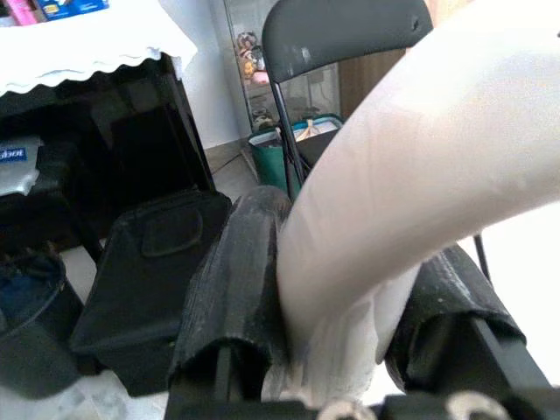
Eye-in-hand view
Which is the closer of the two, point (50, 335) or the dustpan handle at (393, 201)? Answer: dustpan handle at (393, 201)
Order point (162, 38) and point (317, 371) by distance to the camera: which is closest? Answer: point (317, 371)
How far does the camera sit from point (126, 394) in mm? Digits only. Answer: 885
